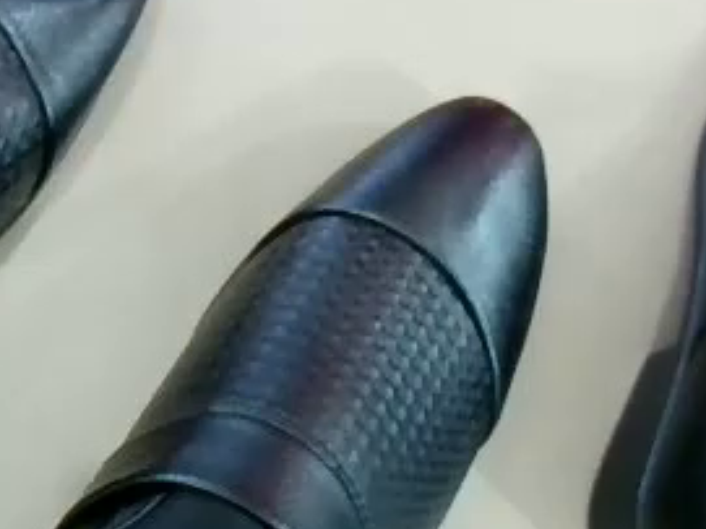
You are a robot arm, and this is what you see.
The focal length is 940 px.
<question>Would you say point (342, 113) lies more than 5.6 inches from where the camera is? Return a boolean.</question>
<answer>true</answer>
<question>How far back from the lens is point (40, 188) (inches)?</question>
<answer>9.7 inches.</answer>
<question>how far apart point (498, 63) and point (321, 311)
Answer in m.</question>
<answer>Close to 0.139 meters.</answer>
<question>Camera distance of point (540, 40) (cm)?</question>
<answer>It's roughly 32.5 centimeters from the lens.</answer>
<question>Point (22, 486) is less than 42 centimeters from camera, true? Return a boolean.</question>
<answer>true</answer>
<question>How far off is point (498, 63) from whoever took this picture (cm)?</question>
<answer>Around 31.7 centimeters.</answer>
